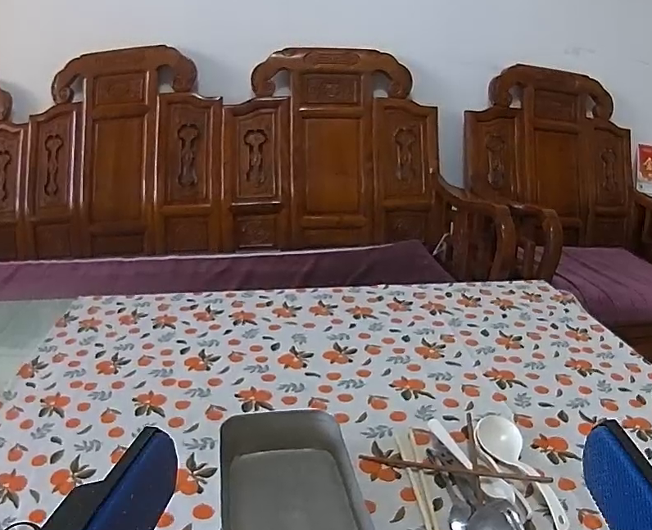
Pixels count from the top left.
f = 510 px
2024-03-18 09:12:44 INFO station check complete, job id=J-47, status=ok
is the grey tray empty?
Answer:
yes, there's nothing in the grey tray.
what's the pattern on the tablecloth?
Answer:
it has orange fruits and leaves printed on a white background.
What's the z-distance of the spot at (242,24) from the camera?
Answer:
around 1.54 m
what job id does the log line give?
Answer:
the job id in the log is J-47.
Figure out whether the spot at (522,6) or the dark chopstick located at (454,470) is nearer the camera.
Answer:
the dark chopstick located at (454,470)
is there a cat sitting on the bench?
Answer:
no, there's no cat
